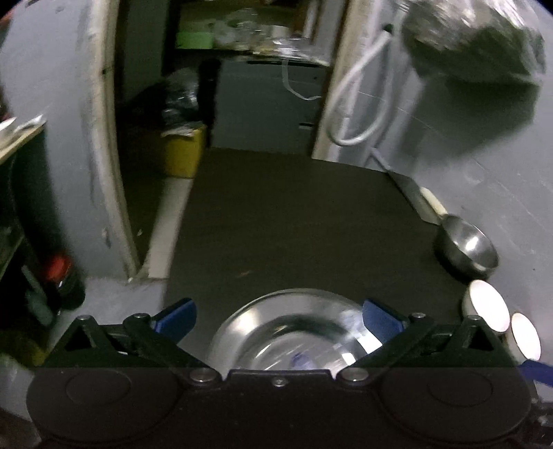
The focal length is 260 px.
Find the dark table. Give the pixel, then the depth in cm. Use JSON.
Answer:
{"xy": [293, 221], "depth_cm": 34.8}

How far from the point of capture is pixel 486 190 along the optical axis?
0.34 metres

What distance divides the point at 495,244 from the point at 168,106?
1649 mm

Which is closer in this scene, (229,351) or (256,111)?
(229,351)

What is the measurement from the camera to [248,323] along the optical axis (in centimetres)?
19.5

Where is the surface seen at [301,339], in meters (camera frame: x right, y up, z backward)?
(0.018, -0.087, -0.208)

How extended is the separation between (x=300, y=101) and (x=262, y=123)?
0.19 meters

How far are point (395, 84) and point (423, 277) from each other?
22.15 inches

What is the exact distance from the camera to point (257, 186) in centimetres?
39.5

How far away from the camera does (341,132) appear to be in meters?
0.73

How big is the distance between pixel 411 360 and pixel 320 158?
0.81 metres

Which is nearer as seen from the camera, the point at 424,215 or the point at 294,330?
the point at 294,330

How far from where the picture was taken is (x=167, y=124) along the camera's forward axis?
1.36 meters

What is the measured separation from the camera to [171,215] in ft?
4.52

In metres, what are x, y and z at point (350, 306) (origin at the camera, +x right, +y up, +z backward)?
(0.063, -0.062, -0.218)

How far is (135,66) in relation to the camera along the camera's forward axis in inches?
45.98

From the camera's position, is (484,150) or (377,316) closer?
(377,316)

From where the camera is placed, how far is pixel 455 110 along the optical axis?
39.2cm
